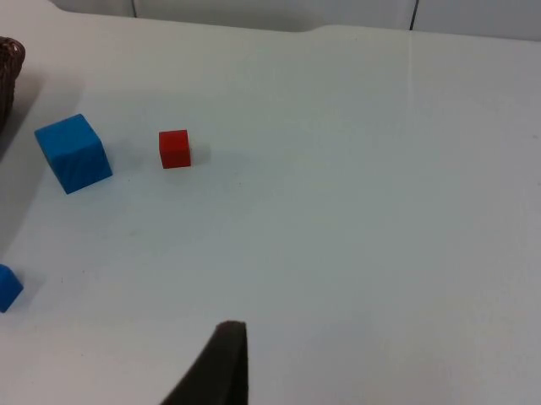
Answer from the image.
Could you say which is larger in real life, the small blue cube seen at x=72, y=148 or the small red cube seen at x=173, y=141? Format: JSON
Answer: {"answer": "small blue cube"}
How far should the basket seen at x=13, y=48 move left/right, up/down and forward/back, in the camera's frame, to reach where the small red cube seen at x=173, y=141 is? Give it in meters. Round it. Use signs: + is right and up and forward. Format: JSON
Answer: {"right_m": 0.18, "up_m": -0.10, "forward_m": -0.03}
To head to the basket seen at x=13, y=48, should the small blue cube seen at x=72, y=148 move down or up in the image? Format: JSON
Answer: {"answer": "up"}
Going by the photo, to move the small blue cube seen at x=72, y=148 to where the small red cube seen at x=173, y=141 is, would you go right or left? Format: JSON
Answer: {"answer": "right"}
